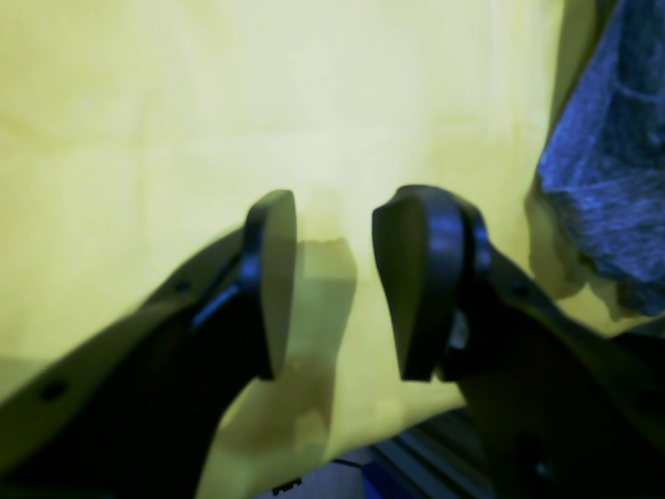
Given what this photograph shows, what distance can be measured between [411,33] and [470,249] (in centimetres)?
9.2

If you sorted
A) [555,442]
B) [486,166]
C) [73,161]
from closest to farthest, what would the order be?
[555,442], [73,161], [486,166]

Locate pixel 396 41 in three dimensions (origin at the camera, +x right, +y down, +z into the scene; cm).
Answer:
(2.1, -6.7, 14.1)

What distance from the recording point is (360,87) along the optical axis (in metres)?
0.138

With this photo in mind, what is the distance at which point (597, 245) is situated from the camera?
0.512ft

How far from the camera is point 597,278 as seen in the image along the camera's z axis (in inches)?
7.16

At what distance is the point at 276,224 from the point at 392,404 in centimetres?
8.6

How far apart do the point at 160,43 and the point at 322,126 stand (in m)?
0.048

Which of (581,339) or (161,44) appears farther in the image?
(161,44)

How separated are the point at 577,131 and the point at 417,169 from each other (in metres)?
0.073

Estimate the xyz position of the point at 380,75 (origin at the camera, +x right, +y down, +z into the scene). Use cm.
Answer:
(1.6, -5.6, 14.0)

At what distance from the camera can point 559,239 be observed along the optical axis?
6.79 inches

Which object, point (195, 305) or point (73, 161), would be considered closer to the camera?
point (195, 305)

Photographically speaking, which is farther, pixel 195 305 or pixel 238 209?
pixel 238 209

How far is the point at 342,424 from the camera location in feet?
0.472

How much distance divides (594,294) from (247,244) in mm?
163

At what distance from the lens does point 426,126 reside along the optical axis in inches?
5.79

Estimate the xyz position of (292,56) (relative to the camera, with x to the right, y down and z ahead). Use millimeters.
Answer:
(-11, -56, 130)

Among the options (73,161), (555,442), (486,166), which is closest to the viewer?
(555,442)

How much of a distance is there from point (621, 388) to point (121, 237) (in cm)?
11.4

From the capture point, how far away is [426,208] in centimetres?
8.4

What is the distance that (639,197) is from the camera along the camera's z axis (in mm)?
146

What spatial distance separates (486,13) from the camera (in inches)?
6.02
